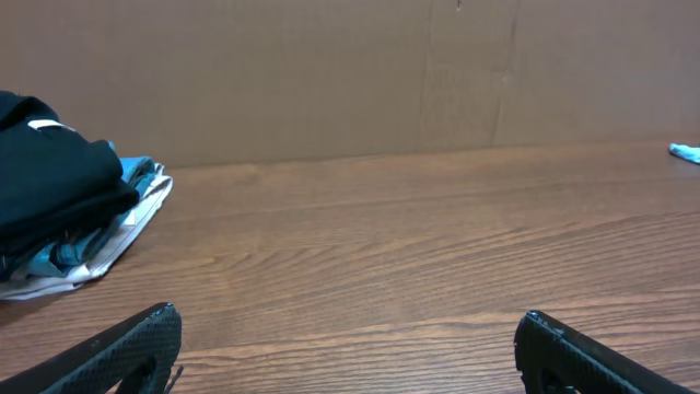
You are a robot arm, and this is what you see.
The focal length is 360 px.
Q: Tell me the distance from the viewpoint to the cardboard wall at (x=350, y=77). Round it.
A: 0.56 m
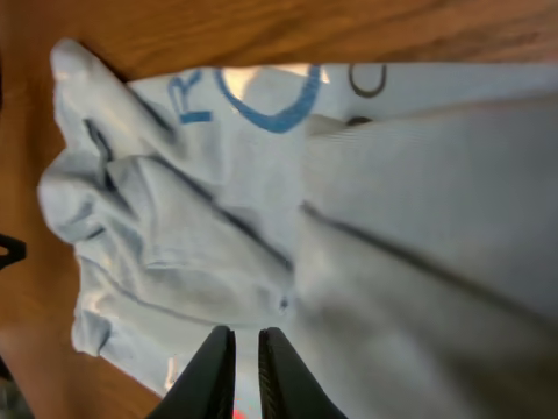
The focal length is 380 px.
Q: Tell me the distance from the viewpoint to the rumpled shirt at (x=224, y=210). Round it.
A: 0.20 m
